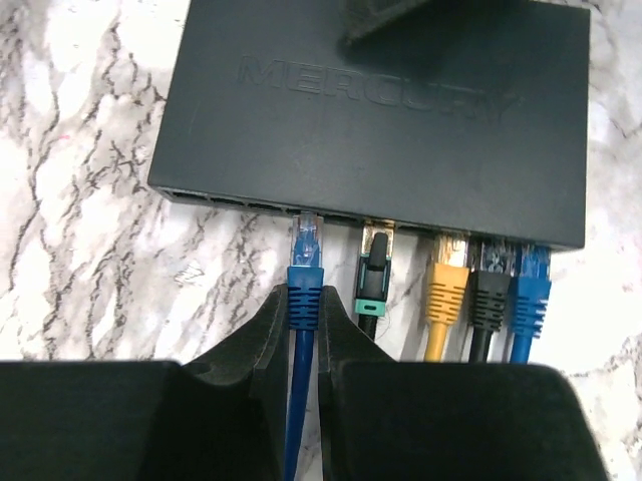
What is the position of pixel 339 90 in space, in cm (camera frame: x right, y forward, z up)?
(0.6, 14.6, 5.8)

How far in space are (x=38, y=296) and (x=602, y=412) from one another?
0.229m

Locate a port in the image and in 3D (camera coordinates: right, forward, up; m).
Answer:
[307, 214], at (-0.006, 0.144, 0.011)

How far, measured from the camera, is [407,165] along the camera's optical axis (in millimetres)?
142

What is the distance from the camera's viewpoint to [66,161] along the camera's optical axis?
16.4 cm

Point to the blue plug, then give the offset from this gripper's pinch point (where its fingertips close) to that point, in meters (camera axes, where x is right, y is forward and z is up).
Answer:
(305,271), offset (0.000, -0.011, 0.010)

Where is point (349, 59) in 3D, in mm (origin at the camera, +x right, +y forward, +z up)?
(10, 149, 71)

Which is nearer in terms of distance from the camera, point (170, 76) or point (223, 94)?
point (223, 94)

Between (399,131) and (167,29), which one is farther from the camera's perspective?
(167,29)

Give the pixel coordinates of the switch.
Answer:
(381,120)

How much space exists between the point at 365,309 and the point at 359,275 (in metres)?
0.013

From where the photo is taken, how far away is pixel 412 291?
0.526ft

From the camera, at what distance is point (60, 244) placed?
0.520 ft

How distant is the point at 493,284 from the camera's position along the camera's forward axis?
14.3cm

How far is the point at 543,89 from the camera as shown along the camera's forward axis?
0.150 m

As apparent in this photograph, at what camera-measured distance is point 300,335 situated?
5.39 inches

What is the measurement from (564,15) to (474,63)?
44 mm

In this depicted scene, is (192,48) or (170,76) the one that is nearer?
(192,48)

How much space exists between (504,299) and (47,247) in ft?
0.589

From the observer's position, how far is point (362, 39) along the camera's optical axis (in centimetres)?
15.0
